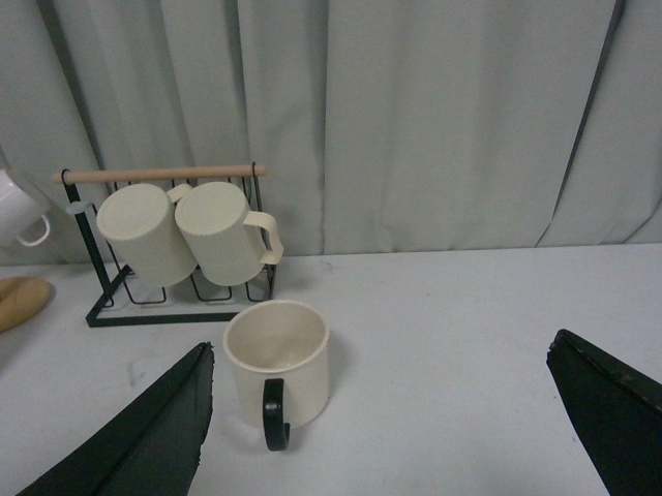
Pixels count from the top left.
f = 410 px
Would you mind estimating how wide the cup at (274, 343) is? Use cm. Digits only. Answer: 8.1
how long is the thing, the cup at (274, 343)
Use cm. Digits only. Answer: 11.8
